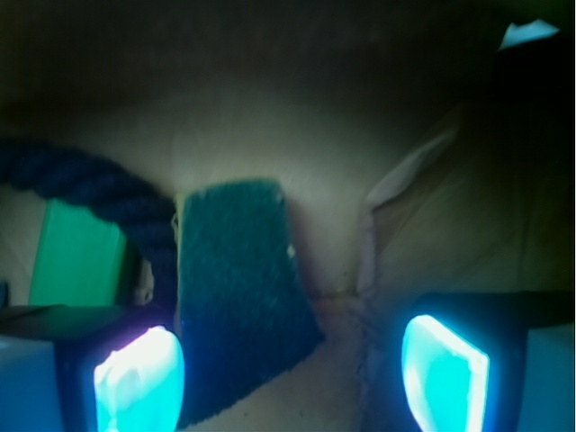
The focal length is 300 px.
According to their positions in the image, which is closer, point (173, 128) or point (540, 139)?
point (540, 139)

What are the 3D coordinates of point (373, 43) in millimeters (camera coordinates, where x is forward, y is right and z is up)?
(87, 30, 54)

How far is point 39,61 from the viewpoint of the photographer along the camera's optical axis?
0.094 meters

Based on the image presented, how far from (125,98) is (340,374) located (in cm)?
12.3

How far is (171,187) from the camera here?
0.108 metres

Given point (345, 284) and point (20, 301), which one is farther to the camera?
point (20, 301)

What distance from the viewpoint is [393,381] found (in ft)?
0.301

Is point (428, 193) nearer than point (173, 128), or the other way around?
point (428, 193)

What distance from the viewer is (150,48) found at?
9.2 centimetres

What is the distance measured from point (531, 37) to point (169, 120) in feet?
0.375

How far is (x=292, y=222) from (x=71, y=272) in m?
0.076

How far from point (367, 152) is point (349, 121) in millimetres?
12

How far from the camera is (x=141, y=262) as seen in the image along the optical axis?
10.6 centimetres

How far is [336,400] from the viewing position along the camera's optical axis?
96 mm

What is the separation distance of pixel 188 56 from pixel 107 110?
0.040m

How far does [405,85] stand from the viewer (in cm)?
9.2

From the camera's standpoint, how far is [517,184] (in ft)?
0.272

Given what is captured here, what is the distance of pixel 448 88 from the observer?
0.089 meters

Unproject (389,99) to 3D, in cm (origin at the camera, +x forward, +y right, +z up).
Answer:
(9.4, 3.7, 3.9)

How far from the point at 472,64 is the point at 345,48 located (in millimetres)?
39

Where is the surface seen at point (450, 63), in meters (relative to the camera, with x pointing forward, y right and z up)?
(0.086, 0.054, 0.048)
